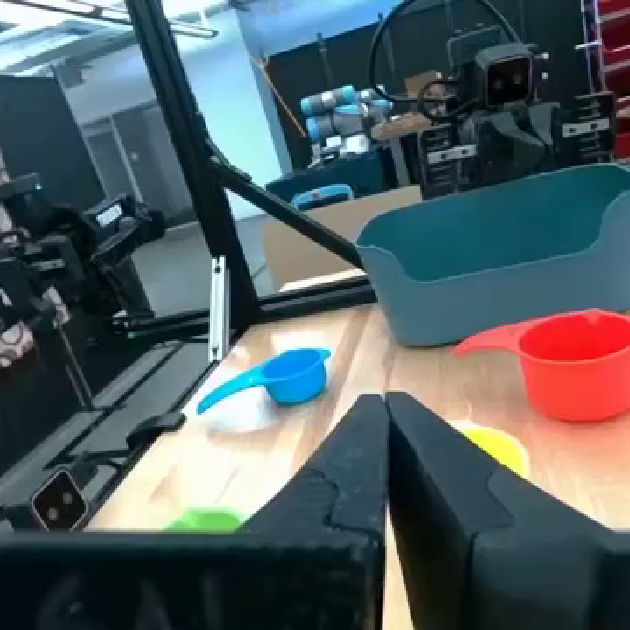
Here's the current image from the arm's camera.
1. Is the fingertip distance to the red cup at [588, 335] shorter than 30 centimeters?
no
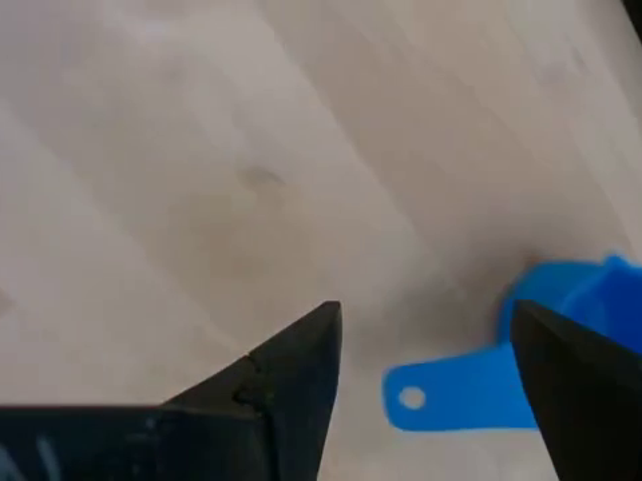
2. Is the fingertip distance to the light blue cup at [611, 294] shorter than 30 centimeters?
yes
